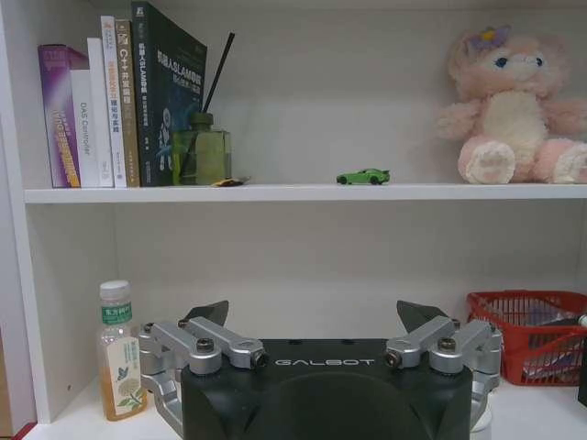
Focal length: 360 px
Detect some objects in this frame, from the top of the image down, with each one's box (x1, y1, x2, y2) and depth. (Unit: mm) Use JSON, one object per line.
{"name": "dark green book", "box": [132, 1, 207, 186], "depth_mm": 565}
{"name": "white book", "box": [101, 16, 127, 187], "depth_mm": 498}
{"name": "brown book", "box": [116, 19, 140, 187], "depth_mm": 499}
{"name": "pink plush toy", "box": [437, 27, 587, 184], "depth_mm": 583}
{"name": "white book", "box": [87, 38, 114, 187], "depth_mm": 510}
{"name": "purple box", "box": [39, 45, 88, 187], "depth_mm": 510}
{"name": "white book", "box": [71, 70, 100, 188], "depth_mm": 514}
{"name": "green glass diffuser bottle", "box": [174, 113, 231, 185], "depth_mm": 584}
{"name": "green toy car", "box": [337, 169, 390, 185], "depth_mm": 543}
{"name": "red plastic basket", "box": [467, 291, 587, 386], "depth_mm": 586}

